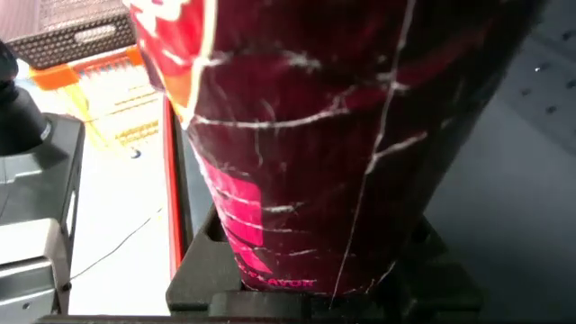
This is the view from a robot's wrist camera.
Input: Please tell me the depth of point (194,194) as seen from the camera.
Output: 22.7 centimetres
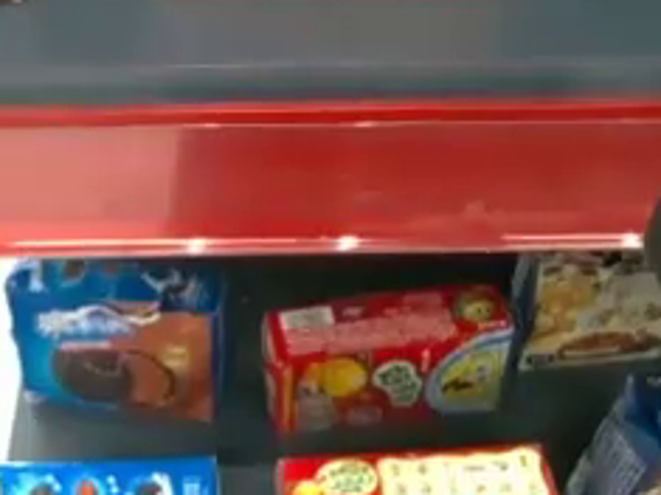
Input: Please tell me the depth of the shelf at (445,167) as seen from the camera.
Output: 24.2 centimetres
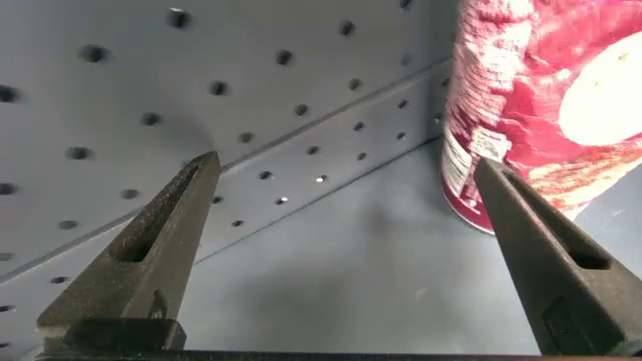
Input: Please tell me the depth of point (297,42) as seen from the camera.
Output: 11.8 centimetres
